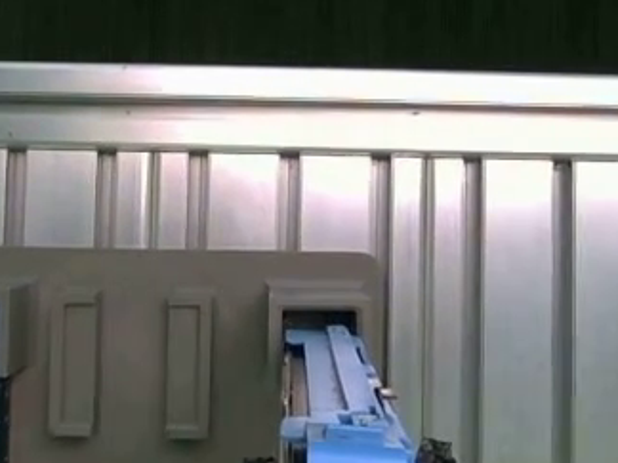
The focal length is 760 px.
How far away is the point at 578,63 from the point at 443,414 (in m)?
0.875

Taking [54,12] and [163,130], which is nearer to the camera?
[163,130]

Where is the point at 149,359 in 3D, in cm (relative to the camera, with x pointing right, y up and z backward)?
(-6.5, -5.2, -31.3)

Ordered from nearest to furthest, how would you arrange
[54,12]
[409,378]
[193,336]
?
[193,336]
[409,378]
[54,12]

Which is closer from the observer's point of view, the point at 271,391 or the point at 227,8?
the point at 271,391

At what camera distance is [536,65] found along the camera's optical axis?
1.074 metres

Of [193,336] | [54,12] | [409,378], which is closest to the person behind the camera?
[193,336]

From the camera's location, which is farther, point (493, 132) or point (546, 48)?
point (546, 48)

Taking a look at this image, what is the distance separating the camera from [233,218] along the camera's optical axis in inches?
12.68

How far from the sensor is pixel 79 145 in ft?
1.039

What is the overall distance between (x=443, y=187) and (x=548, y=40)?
0.839 m

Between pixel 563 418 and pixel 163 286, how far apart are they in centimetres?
18.0

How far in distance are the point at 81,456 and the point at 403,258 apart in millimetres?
157

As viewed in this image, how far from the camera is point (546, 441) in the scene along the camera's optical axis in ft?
1.100

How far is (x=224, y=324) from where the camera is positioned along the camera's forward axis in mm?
314

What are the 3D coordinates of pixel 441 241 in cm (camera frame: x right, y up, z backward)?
(5.7, -0.4, -32.8)

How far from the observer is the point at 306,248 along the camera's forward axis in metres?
0.324

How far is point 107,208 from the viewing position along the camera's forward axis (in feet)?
1.047

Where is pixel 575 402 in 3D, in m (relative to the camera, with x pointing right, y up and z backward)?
(0.114, -0.073, -0.335)

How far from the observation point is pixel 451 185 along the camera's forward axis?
12.86 inches

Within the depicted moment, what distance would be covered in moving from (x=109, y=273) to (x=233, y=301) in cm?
5.2

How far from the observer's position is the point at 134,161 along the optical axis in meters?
0.319

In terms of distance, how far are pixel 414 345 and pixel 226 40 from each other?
2.670 ft
